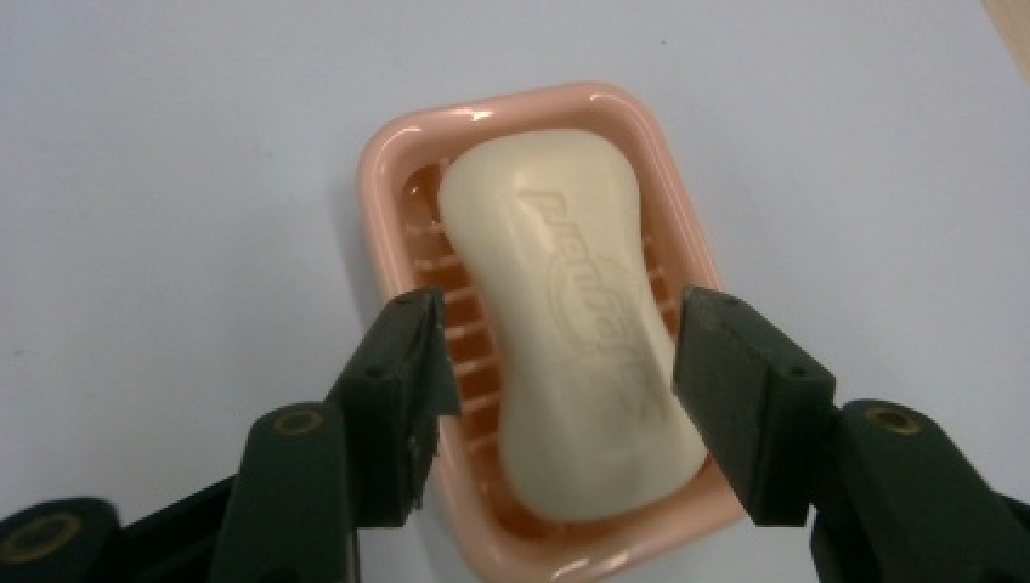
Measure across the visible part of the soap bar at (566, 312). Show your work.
Real span ≈ 9.2 cm
Edge pixels: (521, 135), (618, 514)
Span in the image = √((618 − 521)² + (514 − 135)²) = 391 px
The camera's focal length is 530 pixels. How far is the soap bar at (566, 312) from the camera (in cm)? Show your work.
Distance from the camera = focal length × real span ÷ span in the image = 530 × 9.2 ÷ 391 = 12.5 cm
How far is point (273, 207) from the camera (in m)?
0.154
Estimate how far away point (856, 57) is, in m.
0.206
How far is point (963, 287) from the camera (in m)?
0.193
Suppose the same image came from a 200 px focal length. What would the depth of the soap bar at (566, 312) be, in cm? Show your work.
Distance from the camera = focal length × real span ÷ span in the image = 200 × 9.2 ÷ 391 = 4.7 cm
